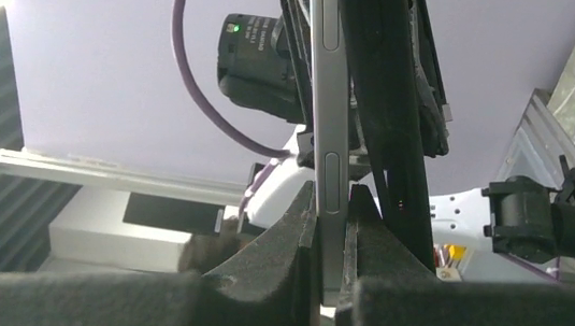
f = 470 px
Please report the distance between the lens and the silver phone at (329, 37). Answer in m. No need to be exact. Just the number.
0.10
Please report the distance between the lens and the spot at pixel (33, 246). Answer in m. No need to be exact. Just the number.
3.44
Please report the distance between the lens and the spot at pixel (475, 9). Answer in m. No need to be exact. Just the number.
0.66
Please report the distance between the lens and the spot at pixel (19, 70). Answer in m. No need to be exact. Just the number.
0.83
